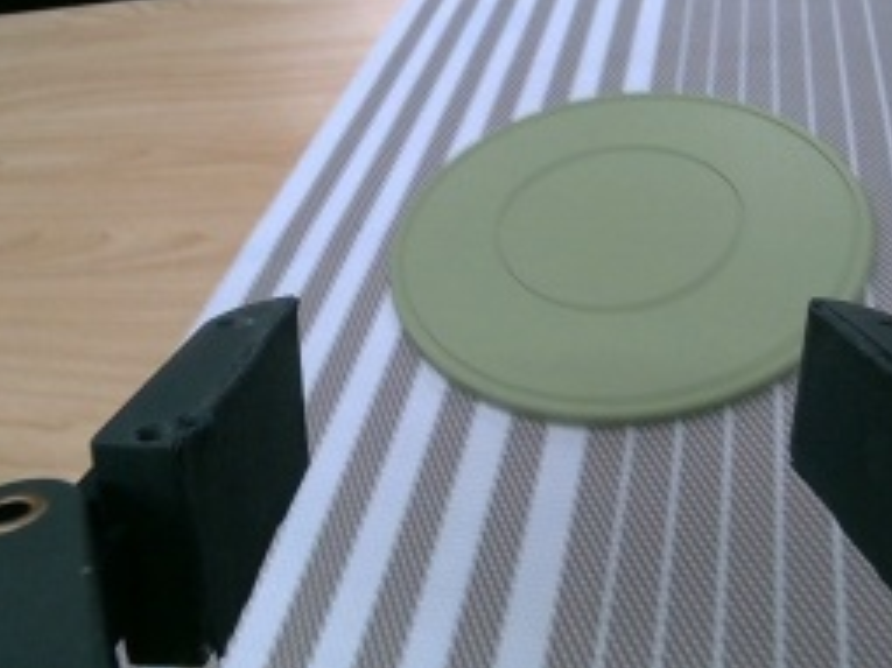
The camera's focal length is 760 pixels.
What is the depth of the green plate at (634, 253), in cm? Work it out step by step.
Physical size ≈ 15.5 cm
Edges: (395, 276), (872, 239)
Apparent size = √((872 − 395)² + (276 − 239)²) = 478 px
Distance = focal length × physical size ÷ apparent size = 760 × 15.5 ÷ 478 = 24.6 cm
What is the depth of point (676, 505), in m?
0.192
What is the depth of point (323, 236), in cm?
29.9
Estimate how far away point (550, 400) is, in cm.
21.7
